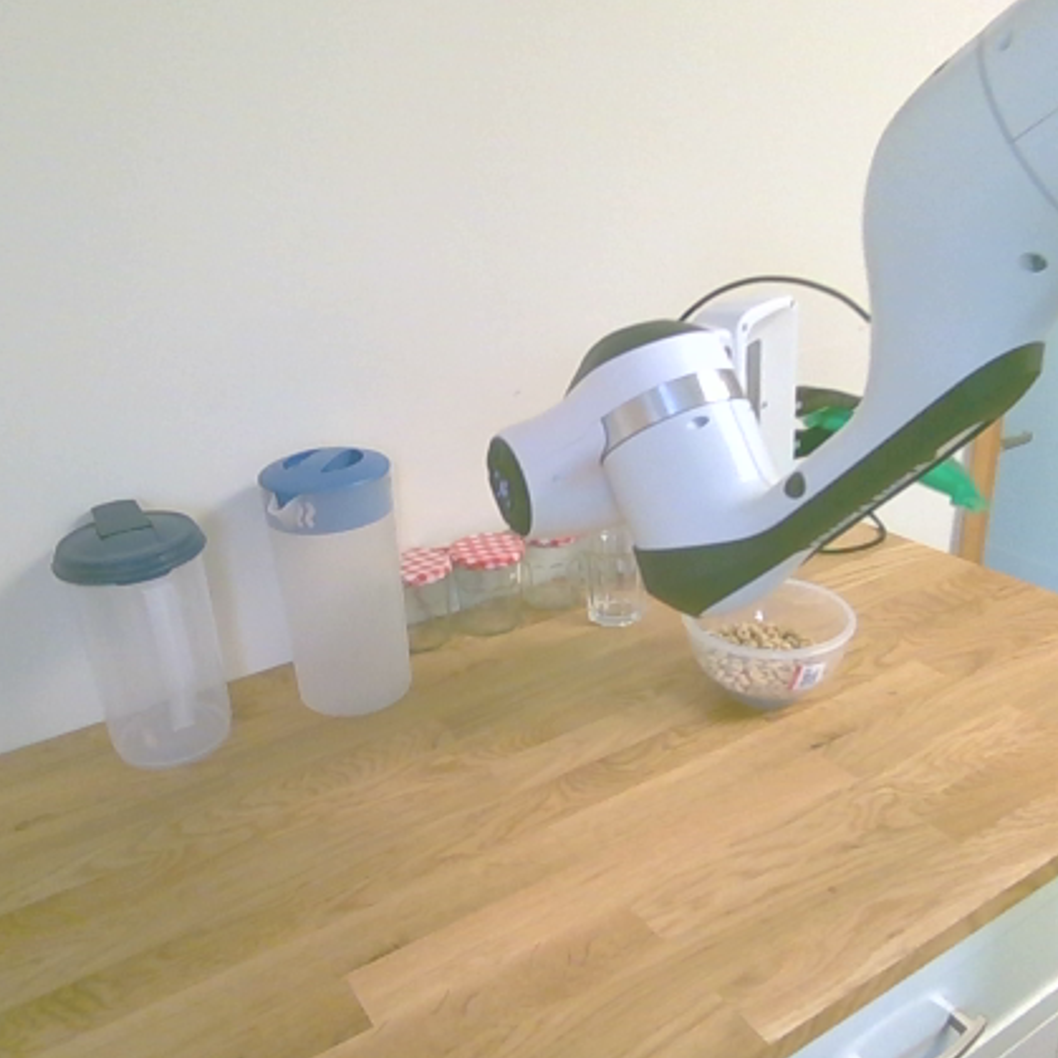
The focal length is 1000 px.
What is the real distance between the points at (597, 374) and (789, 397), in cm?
22.0
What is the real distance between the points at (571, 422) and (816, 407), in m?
0.268
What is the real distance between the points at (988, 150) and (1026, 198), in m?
0.024
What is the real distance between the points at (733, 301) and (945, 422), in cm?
30.7
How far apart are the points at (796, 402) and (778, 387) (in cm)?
3.3
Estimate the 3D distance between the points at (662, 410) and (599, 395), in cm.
4.3
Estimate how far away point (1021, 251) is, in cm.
40.4
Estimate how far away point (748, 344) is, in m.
0.719
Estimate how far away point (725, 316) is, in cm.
71.3
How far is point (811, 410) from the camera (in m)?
0.783
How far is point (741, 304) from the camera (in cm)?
72.3
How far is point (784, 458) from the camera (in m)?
0.771
